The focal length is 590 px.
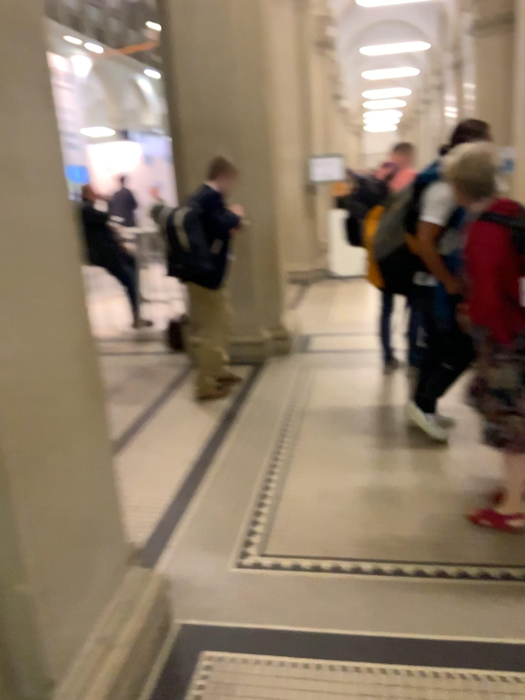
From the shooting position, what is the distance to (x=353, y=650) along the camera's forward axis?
76.5 inches

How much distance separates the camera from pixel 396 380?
443cm

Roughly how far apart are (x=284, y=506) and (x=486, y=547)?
0.91m

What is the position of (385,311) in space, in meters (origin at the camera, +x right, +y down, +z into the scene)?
(0.94, -0.28, 4.55)

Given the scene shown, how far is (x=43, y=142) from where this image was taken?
153 cm

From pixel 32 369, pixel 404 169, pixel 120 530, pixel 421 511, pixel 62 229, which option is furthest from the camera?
pixel 404 169

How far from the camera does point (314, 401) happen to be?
415 centimetres

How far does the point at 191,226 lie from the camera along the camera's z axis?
151 inches

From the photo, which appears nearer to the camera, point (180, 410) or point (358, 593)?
point (358, 593)

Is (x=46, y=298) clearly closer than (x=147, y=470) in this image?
Yes

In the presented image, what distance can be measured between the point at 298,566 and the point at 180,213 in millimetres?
2394

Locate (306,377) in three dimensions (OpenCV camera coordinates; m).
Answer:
(0.33, 0.23, 4.64)

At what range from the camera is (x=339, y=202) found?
168 inches

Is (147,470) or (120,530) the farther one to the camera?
(147,470)

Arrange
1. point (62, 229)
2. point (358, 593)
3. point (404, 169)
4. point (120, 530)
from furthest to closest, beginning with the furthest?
point (404, 169) > point (358, 593) > point (120, 530) > point (62, 229)

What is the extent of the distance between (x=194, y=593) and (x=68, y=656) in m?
0.73

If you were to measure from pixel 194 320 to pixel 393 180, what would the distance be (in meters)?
1.70

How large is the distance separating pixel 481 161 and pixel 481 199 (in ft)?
0.49

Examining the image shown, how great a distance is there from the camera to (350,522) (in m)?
2.66

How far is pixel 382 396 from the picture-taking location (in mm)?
4137

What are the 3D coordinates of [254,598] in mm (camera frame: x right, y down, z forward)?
(-35, 937, 2209)

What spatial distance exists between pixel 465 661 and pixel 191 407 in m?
2.68

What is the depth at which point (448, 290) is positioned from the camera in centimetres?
239
